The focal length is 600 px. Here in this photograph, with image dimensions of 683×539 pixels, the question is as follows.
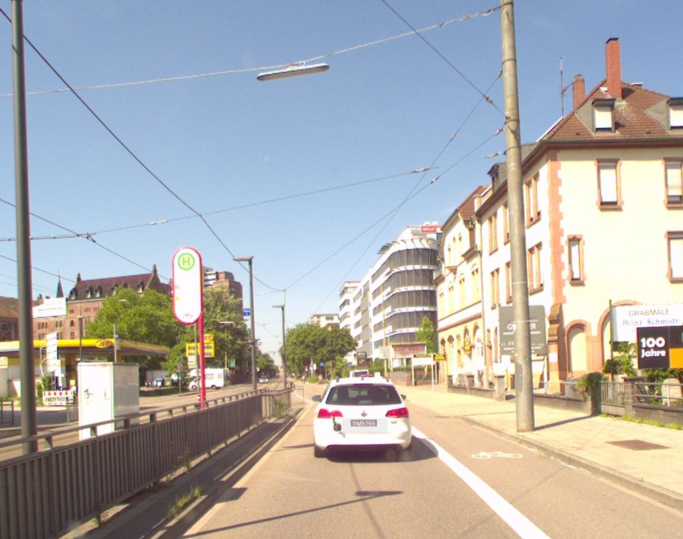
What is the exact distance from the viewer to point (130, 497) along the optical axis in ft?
20.8

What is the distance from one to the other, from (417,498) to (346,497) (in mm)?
844

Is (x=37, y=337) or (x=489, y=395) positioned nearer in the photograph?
(x=37, y=337)

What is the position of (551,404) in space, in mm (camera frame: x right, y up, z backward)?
(6868, -4331, -19044)

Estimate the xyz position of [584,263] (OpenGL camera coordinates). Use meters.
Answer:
(11.25, 0.14, -28.04)

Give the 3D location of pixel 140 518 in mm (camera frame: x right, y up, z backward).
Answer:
(-1916, -2342, -5490)

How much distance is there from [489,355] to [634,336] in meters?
24.7

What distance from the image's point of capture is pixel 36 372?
4890 millimetres

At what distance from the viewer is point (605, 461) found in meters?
8.47

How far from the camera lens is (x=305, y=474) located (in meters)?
8.50

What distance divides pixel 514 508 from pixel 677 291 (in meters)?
25.8

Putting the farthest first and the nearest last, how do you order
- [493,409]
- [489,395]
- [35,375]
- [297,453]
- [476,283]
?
[476,283] > [489,395] > [493,409] > [297,453] > [35,375]

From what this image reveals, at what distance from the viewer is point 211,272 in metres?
12.0

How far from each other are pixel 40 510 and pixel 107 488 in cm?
135

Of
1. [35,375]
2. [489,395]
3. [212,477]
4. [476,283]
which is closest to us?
[35,375]

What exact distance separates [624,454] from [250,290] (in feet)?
35.9

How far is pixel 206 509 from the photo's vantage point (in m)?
6.34

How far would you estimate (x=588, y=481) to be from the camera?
298 inches

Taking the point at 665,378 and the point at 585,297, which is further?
the point at 585,297

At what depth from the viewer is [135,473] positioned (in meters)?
6.53

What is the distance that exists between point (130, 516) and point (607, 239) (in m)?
25.8

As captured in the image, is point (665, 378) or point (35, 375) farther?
point (665, 378)

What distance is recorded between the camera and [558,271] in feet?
91.7
